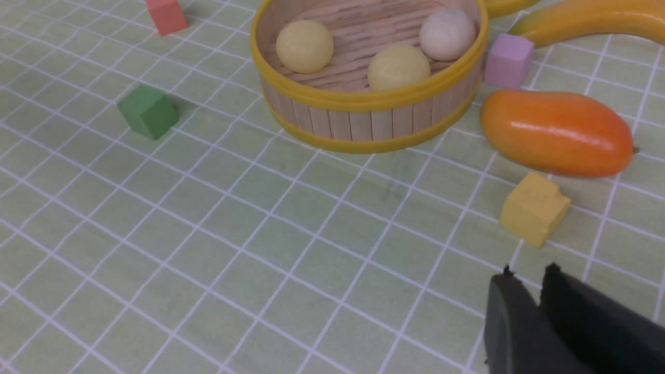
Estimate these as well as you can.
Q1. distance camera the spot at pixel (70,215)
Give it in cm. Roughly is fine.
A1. About 42 cm from the camera.

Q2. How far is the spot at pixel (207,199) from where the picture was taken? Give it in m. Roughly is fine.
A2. That's 0.42 m.

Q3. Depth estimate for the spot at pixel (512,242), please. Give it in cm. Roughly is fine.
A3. Close to 36 cm.

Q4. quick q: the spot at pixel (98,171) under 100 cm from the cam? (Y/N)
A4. Y.

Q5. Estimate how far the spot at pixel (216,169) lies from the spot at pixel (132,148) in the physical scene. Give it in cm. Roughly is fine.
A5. Somewhere around 10 cm.

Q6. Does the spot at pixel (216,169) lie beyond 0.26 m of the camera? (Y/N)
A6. Y.

